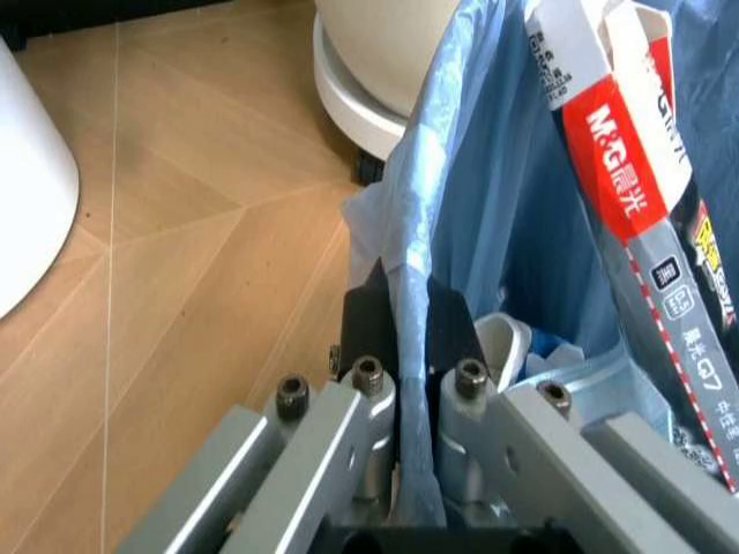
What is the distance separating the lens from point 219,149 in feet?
2.10

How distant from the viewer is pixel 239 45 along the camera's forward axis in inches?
29.82

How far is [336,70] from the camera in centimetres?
56.3

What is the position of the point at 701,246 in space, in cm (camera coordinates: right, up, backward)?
(12.4, 0.8, -13.8)

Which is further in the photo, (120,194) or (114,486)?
(120,194)

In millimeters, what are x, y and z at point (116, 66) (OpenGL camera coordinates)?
(-479, 302, -718)

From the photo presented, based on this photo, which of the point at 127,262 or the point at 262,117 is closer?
the point at 127,262

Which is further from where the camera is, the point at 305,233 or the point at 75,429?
the point at 305,233

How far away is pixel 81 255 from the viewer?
0.55 meters

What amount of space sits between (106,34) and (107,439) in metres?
0.64

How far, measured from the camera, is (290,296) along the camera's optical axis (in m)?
0.53

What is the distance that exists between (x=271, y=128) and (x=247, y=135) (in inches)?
1.69

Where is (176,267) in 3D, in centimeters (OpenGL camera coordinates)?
(-27.6, 1.0, -54.5)

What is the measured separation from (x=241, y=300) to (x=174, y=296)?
0.309 ft

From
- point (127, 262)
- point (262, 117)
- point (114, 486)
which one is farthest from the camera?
point (262, 117)

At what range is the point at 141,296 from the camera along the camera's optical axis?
0.52 metres

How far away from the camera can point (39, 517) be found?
1.345 feet

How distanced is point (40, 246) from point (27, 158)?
89 millimetres

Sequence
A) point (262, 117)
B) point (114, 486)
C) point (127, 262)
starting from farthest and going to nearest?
point (262, 117) > point (127, 262) > point (114, 486)

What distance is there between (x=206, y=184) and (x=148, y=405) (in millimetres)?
275

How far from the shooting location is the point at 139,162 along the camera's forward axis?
622mm

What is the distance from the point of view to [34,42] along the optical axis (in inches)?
28.95

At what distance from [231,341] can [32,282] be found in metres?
0.28
